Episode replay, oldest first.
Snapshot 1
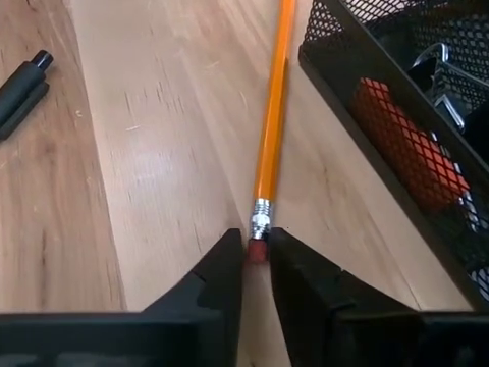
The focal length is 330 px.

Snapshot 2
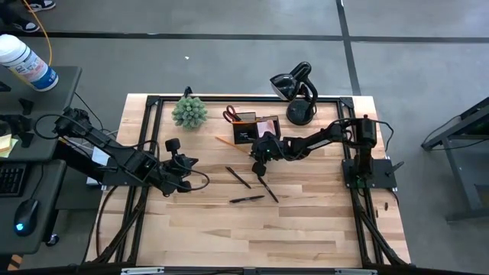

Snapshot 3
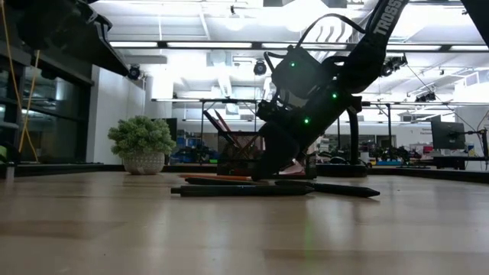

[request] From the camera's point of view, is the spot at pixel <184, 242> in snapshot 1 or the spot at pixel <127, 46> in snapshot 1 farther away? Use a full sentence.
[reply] Checking the spot at pixel <127, 46> in snapshot 1 against the spot at pixel <184, 242> in snapshot 1, the farther from the camera turns out to be the spot at pixel <127, 46> in snapshot 1.
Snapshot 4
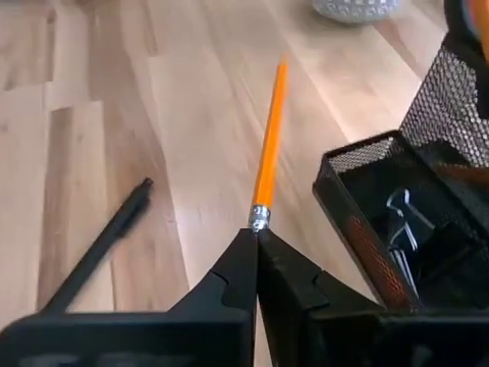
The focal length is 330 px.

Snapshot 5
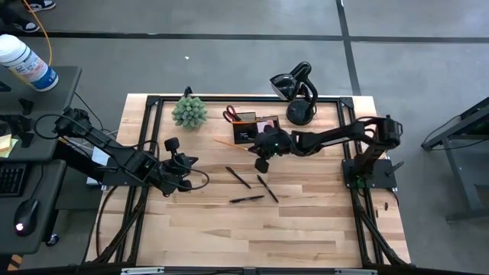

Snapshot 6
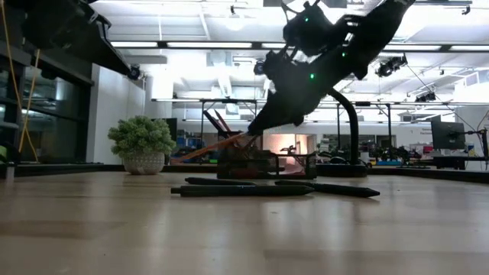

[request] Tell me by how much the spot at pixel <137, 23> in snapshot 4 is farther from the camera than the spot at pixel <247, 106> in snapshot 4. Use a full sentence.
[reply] Depth-wise, the spot at pixel <137, 23> in snapshot 4 exceeds the spot at pixel <247, 106> in snapshot 4 by 7.0 centimetres.
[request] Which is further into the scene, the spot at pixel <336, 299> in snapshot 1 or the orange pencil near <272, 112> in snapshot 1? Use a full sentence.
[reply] Comparing the orange pencil near <272, 112> in snapshot 1 and the spot at pixel <336, 299> in snapshot 1, the more distant object is the orange pencil near <272, 112> in snapshot 1.
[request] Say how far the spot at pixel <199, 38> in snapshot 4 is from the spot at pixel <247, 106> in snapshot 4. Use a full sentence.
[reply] In the real scene, the spot at pixel <199, 38> in snapshot 4 and the spot at pixel <247, 106> in snapshot 4 are separated by 10.7 centimetres, point to point.
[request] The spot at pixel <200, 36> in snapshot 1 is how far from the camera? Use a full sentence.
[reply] Relative to the camera, the spot at pixel <200, 36> in snapshot 1 sits at a depth of 13.8 centimetres.
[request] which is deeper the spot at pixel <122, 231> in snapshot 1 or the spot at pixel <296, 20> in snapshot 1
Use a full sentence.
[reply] Of the two, the spot at pixel <122, 231> in snapshot 1 and the spot at pixel <296, 20> in snapshot 1, the farther is the spot at pixel <296, 20> in snapshot 1.
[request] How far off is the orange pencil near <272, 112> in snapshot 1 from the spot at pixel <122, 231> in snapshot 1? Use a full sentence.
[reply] The vector from the spot at pixel <122, 231> in snapshot 1 to the orange pencil near <272, 112> in snapshot 1 has a length of 6.5 centimetres.
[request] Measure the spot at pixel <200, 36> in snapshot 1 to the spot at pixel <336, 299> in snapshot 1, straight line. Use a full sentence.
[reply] The real-world distance between the spot at pixel <200, 36> in snapshot 1 and the spot at pixel <336, 299> in snapshot 1 is approximately 11.8 centimetres.
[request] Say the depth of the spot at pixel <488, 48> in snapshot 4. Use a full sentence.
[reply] From where the picture was taken, the spot at pixel <488, 48> in snapshot 4 is about 13.8 centimetres away.
